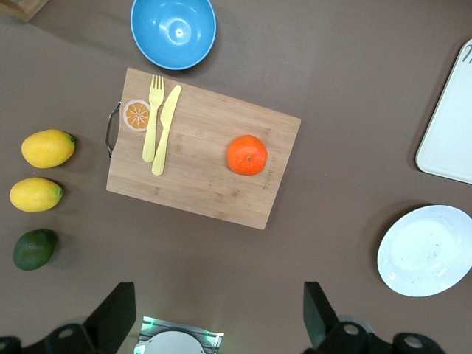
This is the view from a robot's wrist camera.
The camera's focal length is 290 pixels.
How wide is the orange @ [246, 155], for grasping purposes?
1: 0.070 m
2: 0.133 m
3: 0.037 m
1: 0.070 m

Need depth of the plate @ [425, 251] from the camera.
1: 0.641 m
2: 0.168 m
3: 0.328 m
1: 0.641 m

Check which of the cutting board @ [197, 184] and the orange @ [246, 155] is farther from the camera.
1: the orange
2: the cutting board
2: the cutting board

